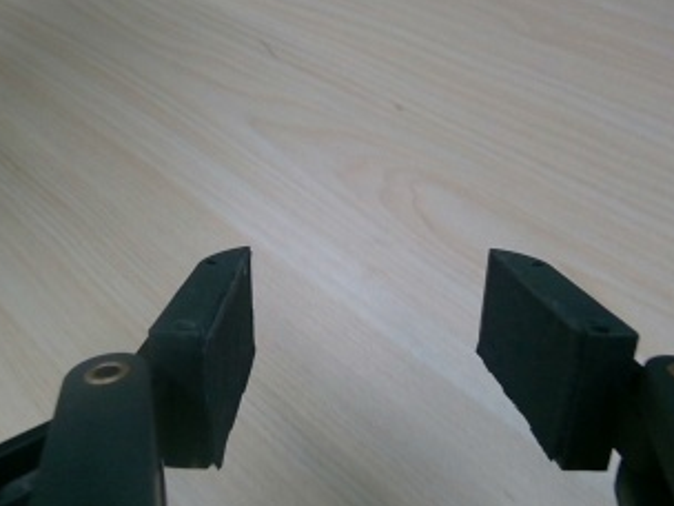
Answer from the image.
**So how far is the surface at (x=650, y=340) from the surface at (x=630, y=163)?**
Around 9.7 cm

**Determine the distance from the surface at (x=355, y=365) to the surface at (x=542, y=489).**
Around 6.5 cm

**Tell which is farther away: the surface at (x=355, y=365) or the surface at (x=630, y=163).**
The surface at (x=630, y=163)

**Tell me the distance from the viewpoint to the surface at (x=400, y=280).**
Around 18.3 cm

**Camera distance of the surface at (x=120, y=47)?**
Around 27.7 cm

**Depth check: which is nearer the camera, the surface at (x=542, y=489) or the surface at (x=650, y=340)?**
The surface at (x=542, y=489)

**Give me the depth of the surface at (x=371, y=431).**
Around 14.8 cm

